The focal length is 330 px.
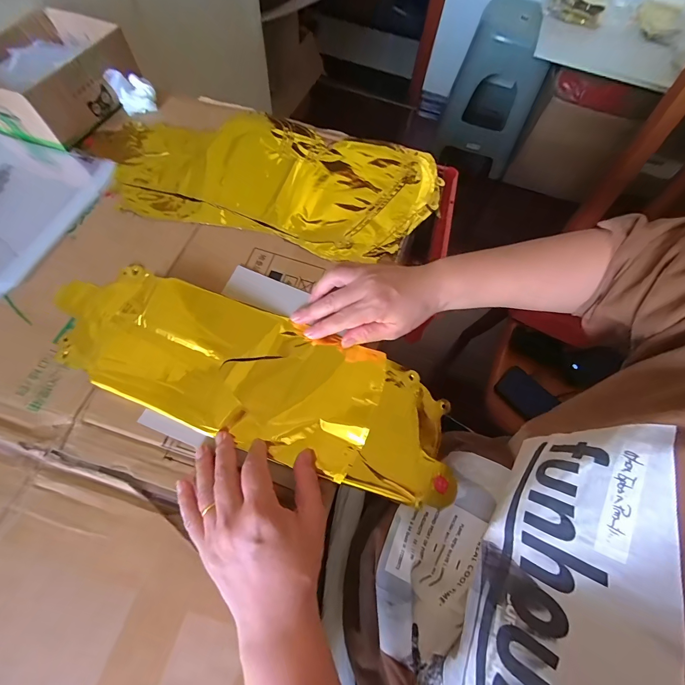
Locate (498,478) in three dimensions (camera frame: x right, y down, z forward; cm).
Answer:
(15.5, 13.5, 32.6)

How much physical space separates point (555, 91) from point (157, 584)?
1.96 m

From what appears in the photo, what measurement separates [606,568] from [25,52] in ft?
2.73

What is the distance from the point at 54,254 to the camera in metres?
0.38

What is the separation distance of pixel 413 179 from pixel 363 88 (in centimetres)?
182.4

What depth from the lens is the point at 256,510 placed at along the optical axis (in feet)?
0.75

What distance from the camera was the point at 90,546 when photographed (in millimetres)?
262

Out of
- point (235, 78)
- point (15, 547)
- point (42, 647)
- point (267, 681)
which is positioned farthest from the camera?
point (235, 78)

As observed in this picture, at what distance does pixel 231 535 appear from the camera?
0.23m

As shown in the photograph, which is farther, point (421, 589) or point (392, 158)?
point (392, 158)

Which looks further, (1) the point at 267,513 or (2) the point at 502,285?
(2) the point at 502,285

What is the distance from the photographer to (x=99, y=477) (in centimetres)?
28.4

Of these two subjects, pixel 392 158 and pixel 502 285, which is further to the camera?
pixel 392 158

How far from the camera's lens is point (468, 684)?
7.19 inches

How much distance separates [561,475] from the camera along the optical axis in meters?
0.21

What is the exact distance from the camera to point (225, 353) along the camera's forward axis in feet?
1.07

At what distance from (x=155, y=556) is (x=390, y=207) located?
0.44 m

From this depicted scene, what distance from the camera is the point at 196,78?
3.532 ft

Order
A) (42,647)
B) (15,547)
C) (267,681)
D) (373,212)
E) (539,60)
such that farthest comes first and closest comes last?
(539,60)
(373,212)
(15,547)
(42,647)
(267,681)

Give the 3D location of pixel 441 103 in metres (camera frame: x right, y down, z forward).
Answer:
(0.534, -1.294, 1.780)

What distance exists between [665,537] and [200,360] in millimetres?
355

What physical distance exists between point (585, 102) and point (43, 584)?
2.02 metres

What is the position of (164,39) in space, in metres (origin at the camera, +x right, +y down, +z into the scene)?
(-0.522, -0.889, 0.958)
